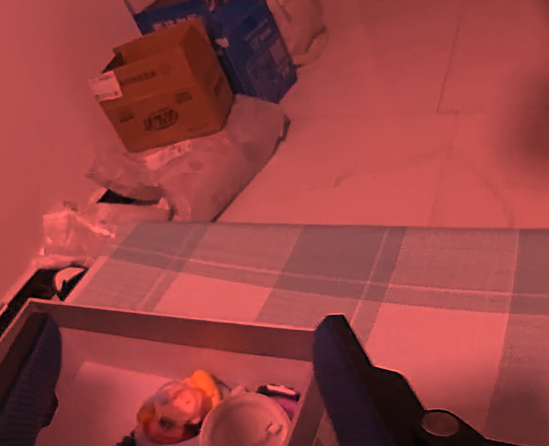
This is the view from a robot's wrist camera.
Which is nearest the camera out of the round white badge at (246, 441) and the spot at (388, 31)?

The round white badge at (246, 441)

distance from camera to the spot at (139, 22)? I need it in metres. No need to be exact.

1.25 meters

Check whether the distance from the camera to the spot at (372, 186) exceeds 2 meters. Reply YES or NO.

NO

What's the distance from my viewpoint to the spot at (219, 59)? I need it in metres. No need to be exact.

1.22 meters

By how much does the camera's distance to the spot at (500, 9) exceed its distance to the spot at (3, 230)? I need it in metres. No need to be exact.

0.40 meters

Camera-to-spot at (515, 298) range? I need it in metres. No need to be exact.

0.23 meters

